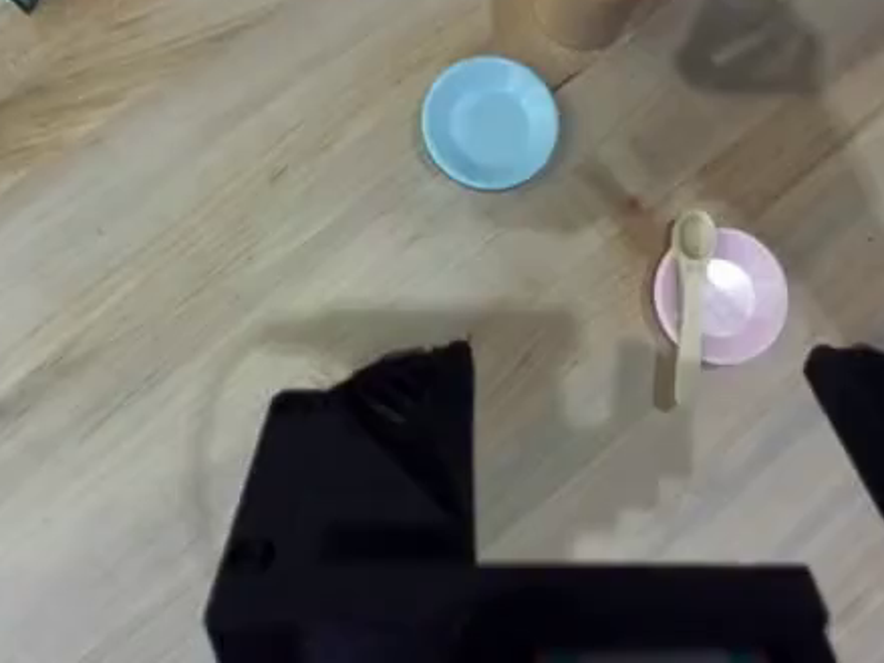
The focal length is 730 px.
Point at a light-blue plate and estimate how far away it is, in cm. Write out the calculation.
Position in the image: (488, 105)
Edge pixels: (421, 123), (558, 123)
Apparent size = 558 - 421 = 137 px
Physical size ≈ 7.9 cm
Distance = focal length × physical size / apparent size = 730 × 7.9 / 137 = 42.1 cm
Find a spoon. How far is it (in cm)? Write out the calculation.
Position in the image: (693, 236)
Edge pixels: (693, 212), (693, 385)
Apparent size = 385 - 212 = 173 px
Physical size ≈ 10.0 cm
Distance = focal length × physical size / apparent size = 730 × 10.0 / 173 = 42.2 cm
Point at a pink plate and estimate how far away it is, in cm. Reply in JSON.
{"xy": [748, 293], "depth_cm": 42.9}
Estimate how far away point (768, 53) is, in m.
0.456
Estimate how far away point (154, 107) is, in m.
0.418
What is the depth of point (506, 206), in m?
0.429
